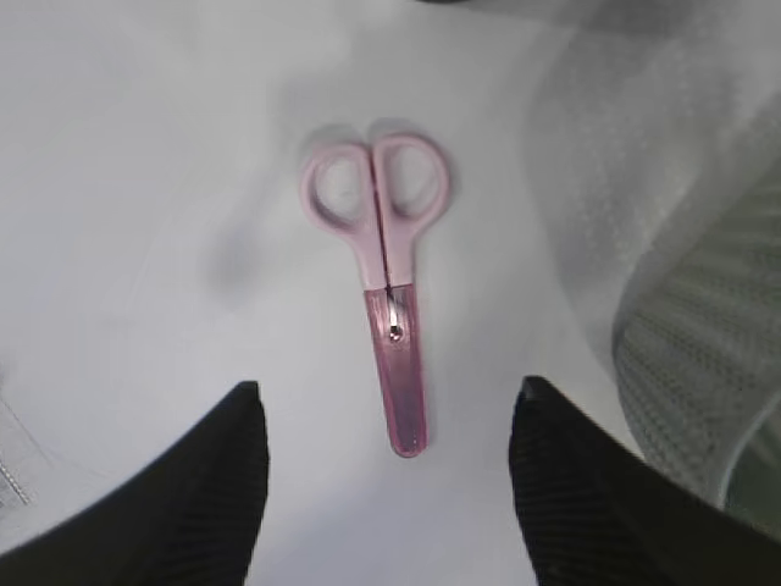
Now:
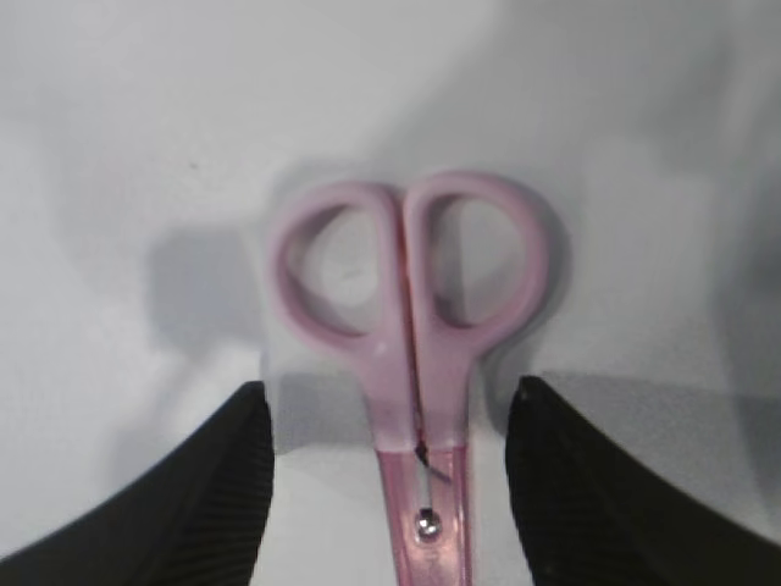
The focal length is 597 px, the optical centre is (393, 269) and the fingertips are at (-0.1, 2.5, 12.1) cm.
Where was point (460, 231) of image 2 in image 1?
[401, 170]
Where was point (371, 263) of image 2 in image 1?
[356, 187]
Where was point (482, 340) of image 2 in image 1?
[419, 223]
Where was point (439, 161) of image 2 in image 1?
[390, 128]
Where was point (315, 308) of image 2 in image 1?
[326, 211]
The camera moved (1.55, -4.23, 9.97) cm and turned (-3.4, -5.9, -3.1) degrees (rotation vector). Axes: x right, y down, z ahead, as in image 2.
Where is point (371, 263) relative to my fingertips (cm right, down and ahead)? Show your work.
In image 1: (356, 187)
Lens distortion: small
Without the rotation = (356, 187) rotated by (3.4, 5.9, 3.1) degrees = (423, 150)
Parallax in y = 150 - 263 = -113 px
Pixels from centre = 150 - 269 = -119 px
Depth = (focal length * move down - pixels from centre * move ahead) / parallax = (597 * (-4.23) - (-119) * 9.97) / (-113) = (-2525.31 - (-1186.43)) / (-113) = -1338.88 / (-113) = 11.8 cm
Right of the camera = (x - centre x) * depth / focal length = (371 - 393) * 11.8 / 597 = -0.4 cm
Down from the camera = (y - centre y) * depth / focal length = (263 - 269) * 11.8 / 597 = -0.1 cm
From the fingertips = (right, down, depth) - fingertips = (-0.4, -0.1, 11.8) - (-0.1, 2.5, 12.1) = (-0.3, -2.6, -0.3) cm
Between the fingers? no
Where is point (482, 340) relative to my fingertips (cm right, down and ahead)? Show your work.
In image 1: (419, 223)
Lens distortion: small
Without the rotation = (419, 223) rotated by (3.4, 5.9, 3.1) degrees = (485, 190)
Parallax in y = 190 - 340 = -150 px
Pixels from centre = 190 - 269 = -79 px
Depth = (focal length * move down - pixels from centre * move ahead) / parallax = (597 * (-4.23) - (-79) * 9.97) / (-150) = (-2525.31 - (-787.63)) / (-150) = -1737.68 / (-150) = 11.6 cm
Right of the camera = (x - centre x) * depth / focal length = (482 - 393) * 11.6 / 597 = 1.7 cm
Down from the camera = (y - centre y) * depth / focal length = (340 - 269) * 11.6 / 597 = 1.4 cm
From the fingertips = (right, down, depth) - fingertips = (1.7, 1.4, 11.6) - (-0.1, 2.5, 12.1) = (1.8, -1.1, -0.5) cm
Between the fingers? maybe
